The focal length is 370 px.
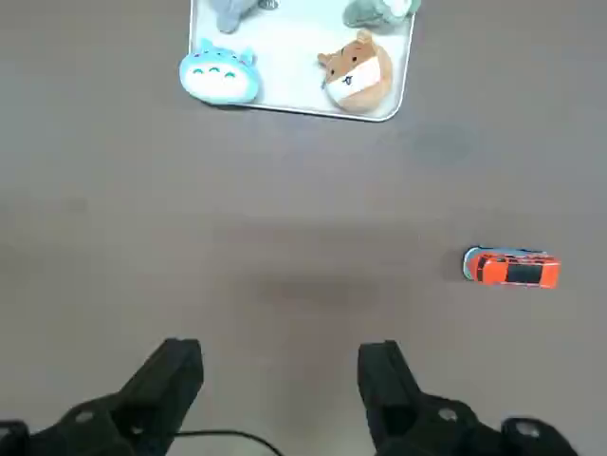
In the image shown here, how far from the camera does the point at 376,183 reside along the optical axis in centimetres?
54.9

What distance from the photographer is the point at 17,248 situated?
0.574m

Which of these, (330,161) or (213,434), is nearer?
(330,161)

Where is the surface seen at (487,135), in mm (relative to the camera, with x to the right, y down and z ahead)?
(266, -141, 534)

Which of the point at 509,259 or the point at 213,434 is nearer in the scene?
the point at 509,259

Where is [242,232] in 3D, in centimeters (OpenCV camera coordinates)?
(-9.9, 0.0, 56.5)

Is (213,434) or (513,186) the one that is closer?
(513,186)

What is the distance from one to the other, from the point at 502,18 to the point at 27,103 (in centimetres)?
68.9

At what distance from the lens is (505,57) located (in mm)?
514

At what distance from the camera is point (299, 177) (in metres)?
0.549

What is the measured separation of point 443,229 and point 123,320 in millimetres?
529

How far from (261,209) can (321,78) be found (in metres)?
0.209

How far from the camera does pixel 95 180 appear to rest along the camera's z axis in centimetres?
55.3

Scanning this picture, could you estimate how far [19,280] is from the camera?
22.98 inches

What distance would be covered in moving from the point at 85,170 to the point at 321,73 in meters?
0.380

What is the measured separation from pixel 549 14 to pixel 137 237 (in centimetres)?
67.6

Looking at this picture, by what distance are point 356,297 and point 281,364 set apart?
168 mm

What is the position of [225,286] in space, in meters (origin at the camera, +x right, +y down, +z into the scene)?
(-0.129, 0.086, 0.582)

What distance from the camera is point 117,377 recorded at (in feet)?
2.016

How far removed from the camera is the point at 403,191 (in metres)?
0.551

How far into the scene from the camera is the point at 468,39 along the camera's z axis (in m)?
0.510
